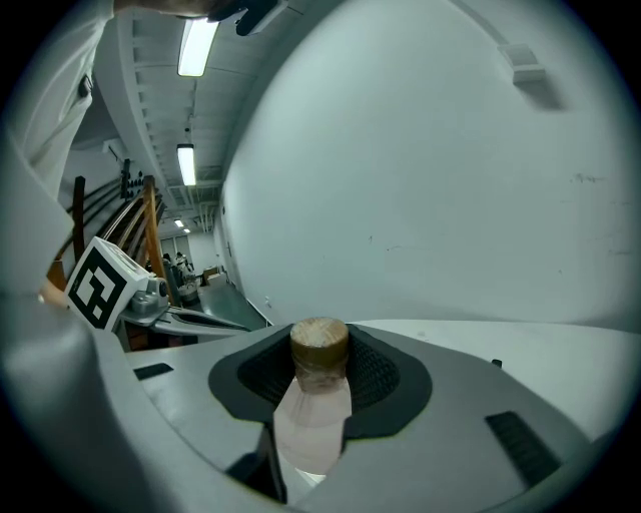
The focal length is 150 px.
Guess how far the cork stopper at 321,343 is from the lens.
Looks like 8.3 cm.

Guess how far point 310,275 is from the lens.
Looks like 80.0 cm.

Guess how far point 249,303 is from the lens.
Looks like 270.5 cm.

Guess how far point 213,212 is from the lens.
Looks like 426.0 cm.

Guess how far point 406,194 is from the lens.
Looks like 36.4 cm.

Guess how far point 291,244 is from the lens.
Looks like 88.9 cm.

